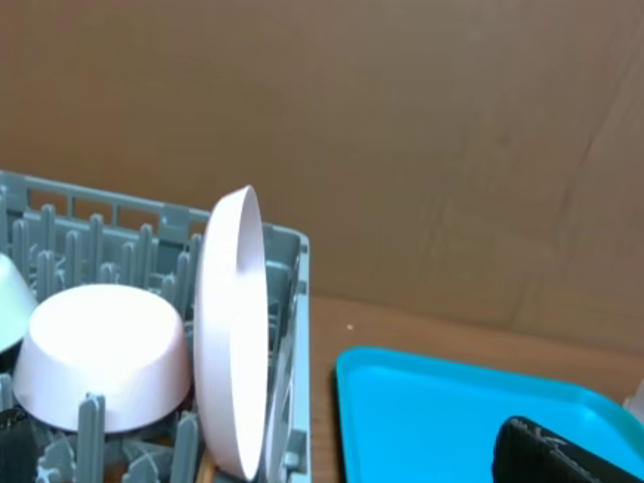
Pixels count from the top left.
**Question:** How far must I push the gripper forward so the fingertips line up with the round white plate at <231, 310>? (Unit: centimeters)
**Answer:** 12.5 cm

**Question:** Which way is the round white plate at <231, 310> from the gripper, left or right?
**Answer:** left

